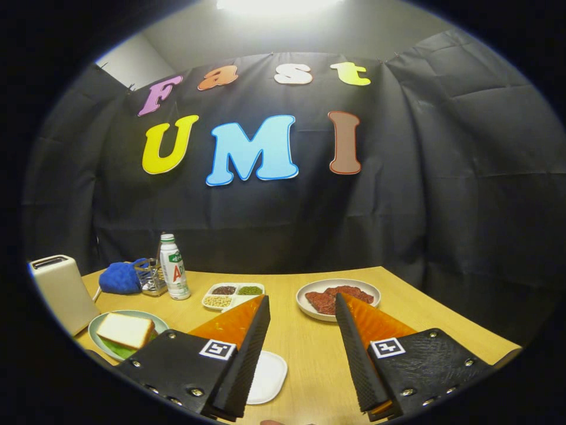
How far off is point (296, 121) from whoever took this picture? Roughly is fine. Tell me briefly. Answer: I'd say 677 mm.
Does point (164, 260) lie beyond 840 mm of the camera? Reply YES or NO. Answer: NO
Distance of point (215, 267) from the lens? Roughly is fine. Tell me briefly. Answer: Depth: 691 mm.
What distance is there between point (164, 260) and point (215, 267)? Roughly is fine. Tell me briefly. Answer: Close to 292 mm.
